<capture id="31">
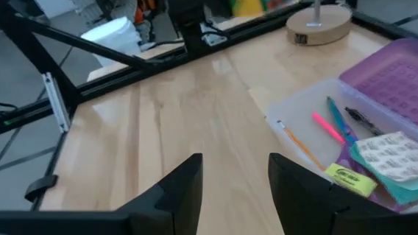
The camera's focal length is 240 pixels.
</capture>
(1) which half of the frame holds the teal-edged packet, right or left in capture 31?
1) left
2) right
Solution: 2)
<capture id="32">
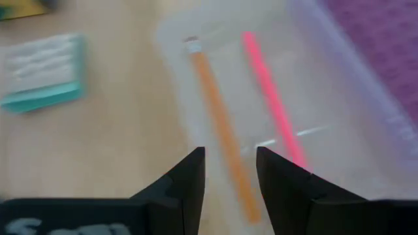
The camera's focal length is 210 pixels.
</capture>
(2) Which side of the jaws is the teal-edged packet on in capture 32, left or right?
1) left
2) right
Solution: 1)
